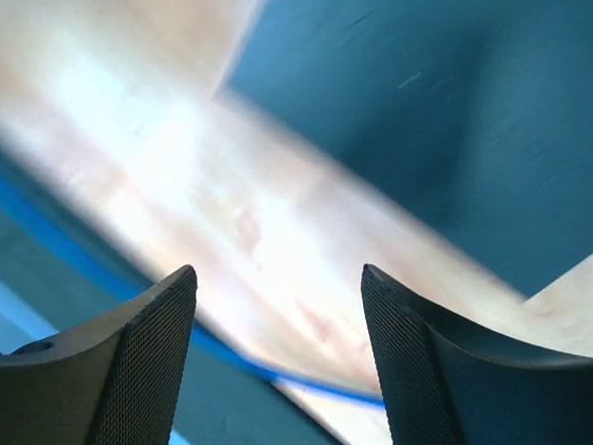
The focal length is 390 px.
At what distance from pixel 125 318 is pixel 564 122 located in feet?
0.50

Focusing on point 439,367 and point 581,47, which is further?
point 581,47

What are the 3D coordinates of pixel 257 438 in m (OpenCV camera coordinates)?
(-0.031, 0.173, 0.311)

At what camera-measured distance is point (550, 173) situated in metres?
0.15

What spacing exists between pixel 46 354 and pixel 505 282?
17.0 centimetres

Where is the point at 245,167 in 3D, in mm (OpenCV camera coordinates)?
(-27, -29, 205)

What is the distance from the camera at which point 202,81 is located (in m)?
0.19

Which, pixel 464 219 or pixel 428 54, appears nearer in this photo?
pixel 428 54

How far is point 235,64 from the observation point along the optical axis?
0.16 metres

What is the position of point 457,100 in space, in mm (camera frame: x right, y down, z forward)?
(58, -44, 142)

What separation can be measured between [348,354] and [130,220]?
0.16 metres

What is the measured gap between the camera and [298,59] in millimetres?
149

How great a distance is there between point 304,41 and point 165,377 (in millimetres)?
124

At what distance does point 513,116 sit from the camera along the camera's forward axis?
14.0 cm

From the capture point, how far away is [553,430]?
0.05 m

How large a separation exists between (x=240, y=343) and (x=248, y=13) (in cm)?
20.4

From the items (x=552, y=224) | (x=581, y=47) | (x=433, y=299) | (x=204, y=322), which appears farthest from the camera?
(x=204, y=322)

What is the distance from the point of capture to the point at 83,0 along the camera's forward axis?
185mm

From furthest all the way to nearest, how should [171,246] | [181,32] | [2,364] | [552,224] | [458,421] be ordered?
1. [171,246]
2. [181,32]
3. [552,224]
4. [458,421]
5. [2,364]

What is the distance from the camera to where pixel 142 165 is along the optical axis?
0.22m

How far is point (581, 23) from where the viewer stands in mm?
123

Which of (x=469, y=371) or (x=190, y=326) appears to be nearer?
(x=469, y=371)
